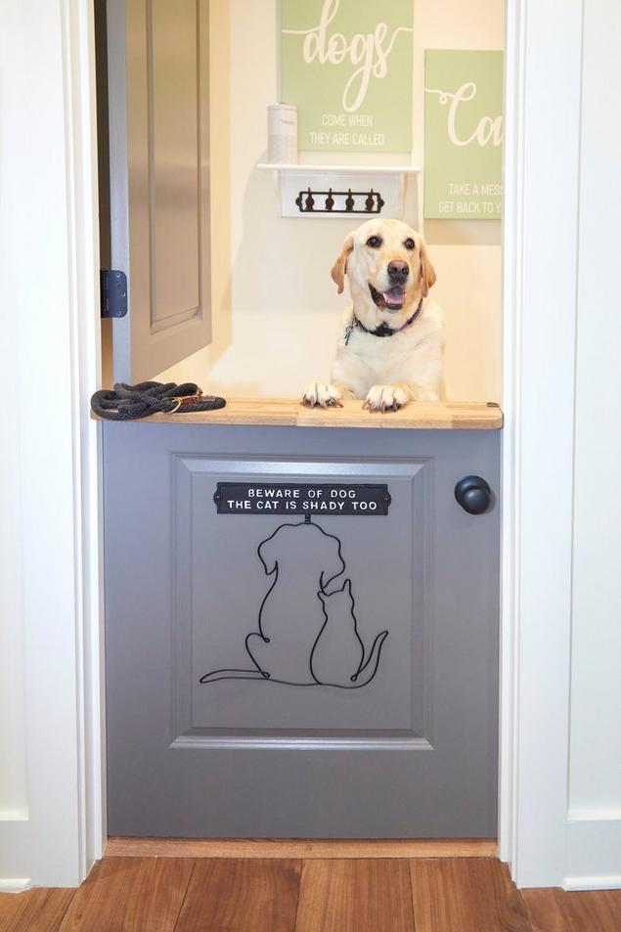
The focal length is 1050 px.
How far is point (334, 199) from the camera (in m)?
3.44
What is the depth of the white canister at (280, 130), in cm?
331.1
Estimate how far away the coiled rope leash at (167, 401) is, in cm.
189.8
